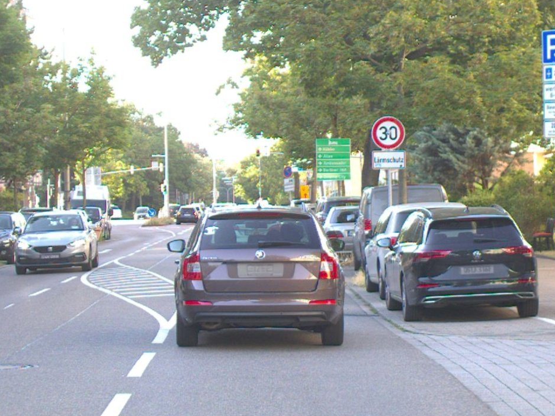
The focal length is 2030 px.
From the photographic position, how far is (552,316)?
2643cm

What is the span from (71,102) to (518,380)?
6164 centimetres

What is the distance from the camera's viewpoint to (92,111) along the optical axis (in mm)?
78753

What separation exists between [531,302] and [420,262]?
5.59ft

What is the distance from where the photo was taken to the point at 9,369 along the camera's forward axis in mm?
18559

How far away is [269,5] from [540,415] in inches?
921

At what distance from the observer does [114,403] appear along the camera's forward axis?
50.3 ft

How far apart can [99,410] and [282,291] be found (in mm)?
5046

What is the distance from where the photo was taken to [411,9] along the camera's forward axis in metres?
35.8

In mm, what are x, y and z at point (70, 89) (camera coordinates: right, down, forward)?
(-7937, -4519, 77892)

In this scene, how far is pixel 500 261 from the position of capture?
2552 centimetres

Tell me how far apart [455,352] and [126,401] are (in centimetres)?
574

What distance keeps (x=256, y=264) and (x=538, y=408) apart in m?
5.21

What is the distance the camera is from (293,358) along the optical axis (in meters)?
19.7

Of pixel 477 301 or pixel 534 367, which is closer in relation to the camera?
pixel 534 367

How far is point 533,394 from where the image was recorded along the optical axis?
15.9 m

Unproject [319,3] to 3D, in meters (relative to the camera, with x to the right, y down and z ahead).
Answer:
(0.77, -3.71, 37.09)

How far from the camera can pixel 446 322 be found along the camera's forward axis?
26.5 metres

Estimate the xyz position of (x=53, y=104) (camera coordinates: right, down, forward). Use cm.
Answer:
(-854, -391, 7704)
